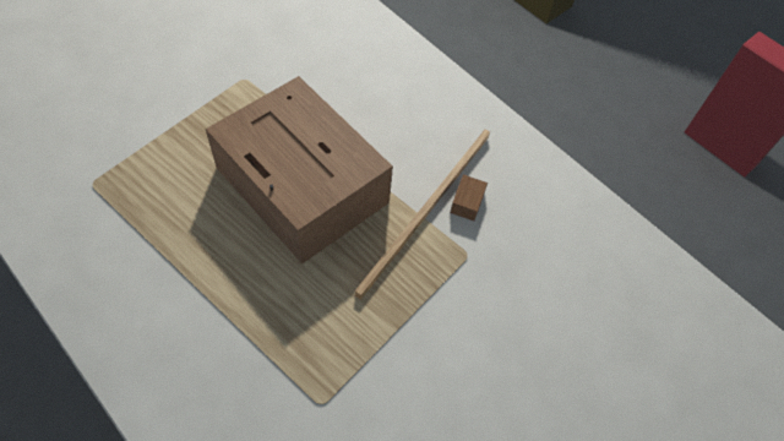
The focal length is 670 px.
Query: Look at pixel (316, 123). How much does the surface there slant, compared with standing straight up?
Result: About 90°.
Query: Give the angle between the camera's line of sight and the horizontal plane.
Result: About 58°.
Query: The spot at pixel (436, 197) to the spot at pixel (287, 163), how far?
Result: About 190 mm.
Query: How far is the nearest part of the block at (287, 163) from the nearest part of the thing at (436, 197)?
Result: About 40 mm.
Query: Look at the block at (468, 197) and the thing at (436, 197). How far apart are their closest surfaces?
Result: About 9 mm.
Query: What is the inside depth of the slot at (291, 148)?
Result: About 4 mm.
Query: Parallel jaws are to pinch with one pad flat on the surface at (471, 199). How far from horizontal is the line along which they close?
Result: About 90°.
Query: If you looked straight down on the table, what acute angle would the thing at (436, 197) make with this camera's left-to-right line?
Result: About 56°.
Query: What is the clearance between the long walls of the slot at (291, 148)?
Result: About 29 mm.
